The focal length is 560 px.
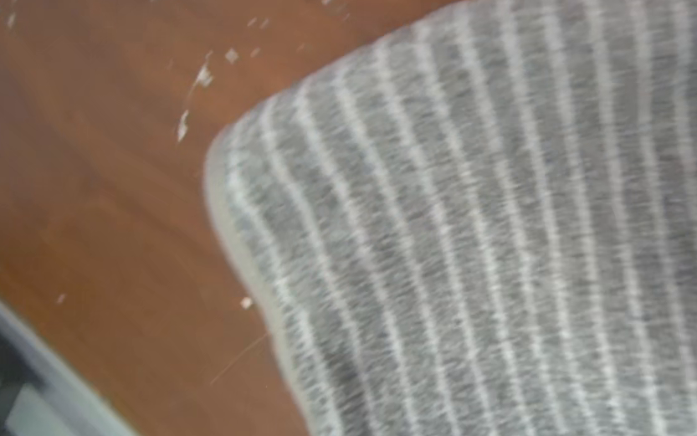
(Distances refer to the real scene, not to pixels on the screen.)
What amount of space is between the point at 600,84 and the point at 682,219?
4.7 cm

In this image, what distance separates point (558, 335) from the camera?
0.174 m

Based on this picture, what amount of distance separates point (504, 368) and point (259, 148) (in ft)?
0.393

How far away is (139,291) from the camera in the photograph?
29.0cm

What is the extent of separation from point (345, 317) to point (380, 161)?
5.6 cm

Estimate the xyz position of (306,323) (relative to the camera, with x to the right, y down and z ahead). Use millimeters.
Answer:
(-13, 36, 233)

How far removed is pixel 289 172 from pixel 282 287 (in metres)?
0.042

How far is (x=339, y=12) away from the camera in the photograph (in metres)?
0.226

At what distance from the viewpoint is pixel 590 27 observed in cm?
15.8

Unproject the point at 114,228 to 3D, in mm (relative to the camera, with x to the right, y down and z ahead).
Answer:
(-97, 2, 296)

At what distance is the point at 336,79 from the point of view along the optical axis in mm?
214

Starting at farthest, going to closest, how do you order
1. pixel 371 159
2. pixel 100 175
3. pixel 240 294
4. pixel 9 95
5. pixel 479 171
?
pixel 9 95 → pixel 100 175 → pixel 240 294 → pixel 371 159 → pixel 479 171

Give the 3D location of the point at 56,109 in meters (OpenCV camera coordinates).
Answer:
(-0.129, -0.050, 0.314)

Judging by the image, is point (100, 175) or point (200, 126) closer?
point (200, 126)

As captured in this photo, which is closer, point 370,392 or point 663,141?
point 663,141

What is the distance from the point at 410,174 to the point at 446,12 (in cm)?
5.5

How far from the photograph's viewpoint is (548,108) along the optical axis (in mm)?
169

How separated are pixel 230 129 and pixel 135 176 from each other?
0.059 m

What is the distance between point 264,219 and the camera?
23.7cm

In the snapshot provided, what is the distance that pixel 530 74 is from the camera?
171 millimetres

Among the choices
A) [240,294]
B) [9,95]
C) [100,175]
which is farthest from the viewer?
[9,95]

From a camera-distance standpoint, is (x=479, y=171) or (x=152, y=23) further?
(x=152, y=23)

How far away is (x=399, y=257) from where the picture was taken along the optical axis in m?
0.206
